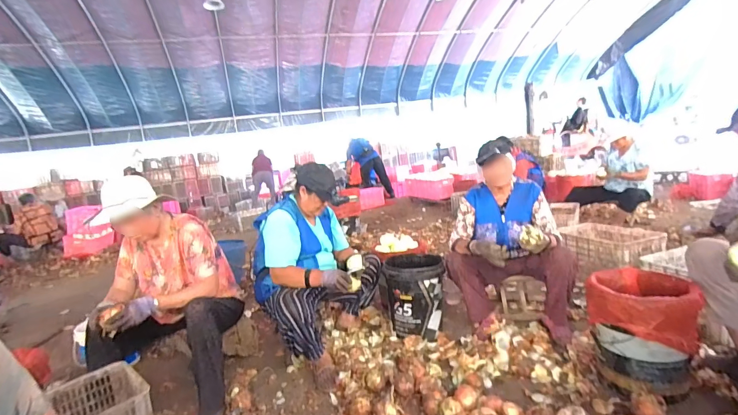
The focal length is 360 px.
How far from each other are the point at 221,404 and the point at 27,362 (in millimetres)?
699

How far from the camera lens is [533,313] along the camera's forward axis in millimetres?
1825

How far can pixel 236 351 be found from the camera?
171.8 centimetres

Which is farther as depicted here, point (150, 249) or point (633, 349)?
point (150, 249)

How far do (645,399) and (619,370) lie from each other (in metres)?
0.13

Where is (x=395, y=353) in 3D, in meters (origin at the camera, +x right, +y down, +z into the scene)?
(0.117, 0.653, 1.621)

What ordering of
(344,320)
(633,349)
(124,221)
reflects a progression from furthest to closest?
(344,320)
(124,221)
(633,349)

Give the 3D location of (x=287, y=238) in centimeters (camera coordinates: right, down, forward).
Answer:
(-37.7, 14.2, 167.6)

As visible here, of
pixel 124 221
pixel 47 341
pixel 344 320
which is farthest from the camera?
pixel 47 341

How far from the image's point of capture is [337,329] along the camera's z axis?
5.997 ft

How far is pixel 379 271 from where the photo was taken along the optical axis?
6.337 feet

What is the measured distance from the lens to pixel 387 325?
1.82m

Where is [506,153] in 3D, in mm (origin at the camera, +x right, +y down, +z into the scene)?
(618, -244, 1630)

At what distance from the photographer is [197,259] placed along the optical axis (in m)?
1.47

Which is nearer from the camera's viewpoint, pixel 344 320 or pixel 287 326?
pixel 287 326

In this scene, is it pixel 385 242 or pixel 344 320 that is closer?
pixel 344 320

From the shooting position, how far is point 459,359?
4.895 feet

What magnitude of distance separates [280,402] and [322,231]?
76.3cm

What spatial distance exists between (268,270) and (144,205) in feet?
1.88

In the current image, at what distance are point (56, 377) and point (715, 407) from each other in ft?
8.79

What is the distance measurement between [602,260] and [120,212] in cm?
242.0

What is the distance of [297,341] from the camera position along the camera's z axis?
1397mm

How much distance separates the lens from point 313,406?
1358 millimetres
